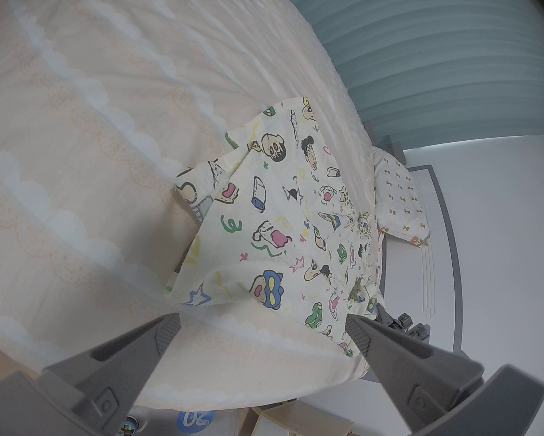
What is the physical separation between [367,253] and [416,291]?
1.824 ft

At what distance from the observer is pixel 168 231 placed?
0.375ft

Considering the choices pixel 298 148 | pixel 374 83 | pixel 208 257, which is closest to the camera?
pixel 208 257

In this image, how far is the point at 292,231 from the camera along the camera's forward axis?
0.200 meters

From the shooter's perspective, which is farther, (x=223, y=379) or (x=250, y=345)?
(x=250, y=345)

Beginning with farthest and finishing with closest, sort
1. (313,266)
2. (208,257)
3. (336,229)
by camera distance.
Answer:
(336,229) → (313,266) → (208,257)

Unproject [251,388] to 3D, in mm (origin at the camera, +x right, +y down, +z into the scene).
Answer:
(-21, 192, 146)

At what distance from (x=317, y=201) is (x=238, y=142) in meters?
0.179

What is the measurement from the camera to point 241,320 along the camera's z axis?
15.2 centimetres

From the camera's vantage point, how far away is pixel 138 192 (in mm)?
101

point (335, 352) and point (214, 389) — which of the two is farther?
point (335, 352)

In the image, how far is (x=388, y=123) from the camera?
1.318m

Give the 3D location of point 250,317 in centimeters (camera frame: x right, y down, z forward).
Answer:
(-2.1, 10.0, 16.0)

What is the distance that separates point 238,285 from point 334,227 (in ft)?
0.715

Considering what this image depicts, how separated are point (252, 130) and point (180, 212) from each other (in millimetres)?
125

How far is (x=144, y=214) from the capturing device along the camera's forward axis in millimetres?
102

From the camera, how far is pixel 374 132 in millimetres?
1449

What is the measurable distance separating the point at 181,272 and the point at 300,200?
0.203 metres

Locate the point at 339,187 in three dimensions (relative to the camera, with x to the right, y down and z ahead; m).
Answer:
(0.147, -0.067, 0.373)

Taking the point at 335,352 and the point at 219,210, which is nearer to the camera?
the point at 219,210

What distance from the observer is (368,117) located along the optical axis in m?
1.350

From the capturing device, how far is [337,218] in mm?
321

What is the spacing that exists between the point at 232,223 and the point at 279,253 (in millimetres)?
57
